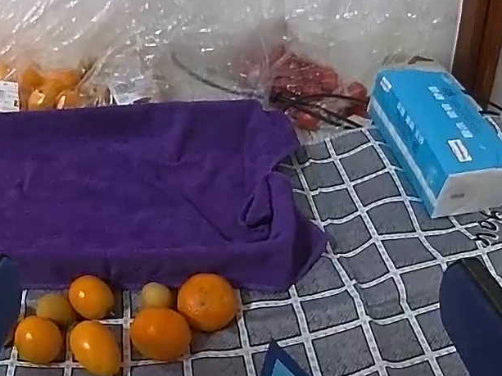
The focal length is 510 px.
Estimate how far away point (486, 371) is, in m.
0.08
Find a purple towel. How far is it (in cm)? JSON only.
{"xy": [131, 195], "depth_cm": 45.3}
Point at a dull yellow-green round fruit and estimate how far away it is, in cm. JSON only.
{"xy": [154, 295], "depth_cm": 34.7}
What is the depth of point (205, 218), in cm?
42.7
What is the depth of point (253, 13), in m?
0.49
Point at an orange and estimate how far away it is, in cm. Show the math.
Position in the image: (209, 302)
Edge pixels: (188, 278), (228, 324)
Apparent size = sqrt((228 - 188)^2 + (324 - 278)^2) = 61 px
Actual size ≈ 4.3 cm
Distance = focal length * actual size / apparent size = 510 * 4.3 / 61 = 36.0 cm
